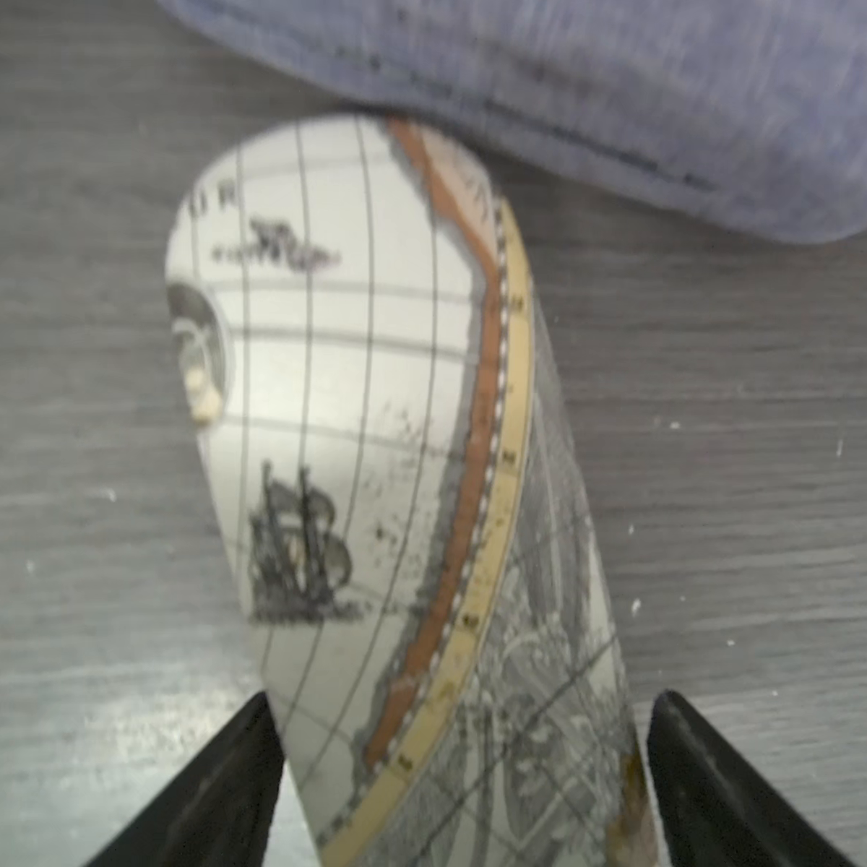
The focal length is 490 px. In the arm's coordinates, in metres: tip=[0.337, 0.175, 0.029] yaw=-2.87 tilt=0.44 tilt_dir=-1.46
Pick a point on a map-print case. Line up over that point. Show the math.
Map-print case: at (347, 421)
Going straight down, the gripper lands at: (478, 714)
Offset right in the image: about -0.019 m
Offset up in the image: about 0.053 m
Image right, in the arm's axes = (cos(yaw), sin(yaw)) = (cos(-2.87), sin(-2.87)) = (-0.963, -0.268)
Image up, in the arm's axes = (-sin(yaw), cos(yaw)) = (0.268, -0.963)
Move = offset right * image right + offset up * image up = -0.019 * (-0.963, -0.268) + 0.053 * (0.268, -0.963) = (0.033, -0.046) m
Goal = tip + move = (0.337, 0.175) + (0.033, -0.046) = (0.370, 0.129) m
Length of the move = sqrt(0.033^2 + (-0.046)^2) = 0.057 m
Lined up already (within 0.02 m)? 0.057 >= 0.02, so no
